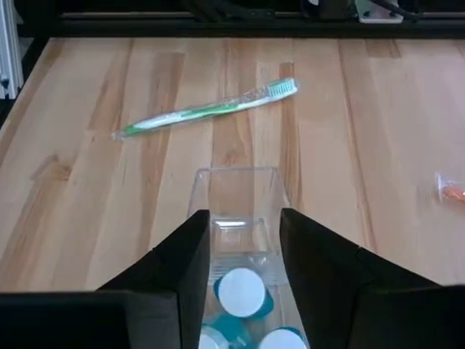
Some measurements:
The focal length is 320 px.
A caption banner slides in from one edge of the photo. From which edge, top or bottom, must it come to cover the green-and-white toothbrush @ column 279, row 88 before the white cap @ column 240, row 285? Top
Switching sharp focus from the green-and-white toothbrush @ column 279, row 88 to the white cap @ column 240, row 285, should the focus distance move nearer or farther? Nearer
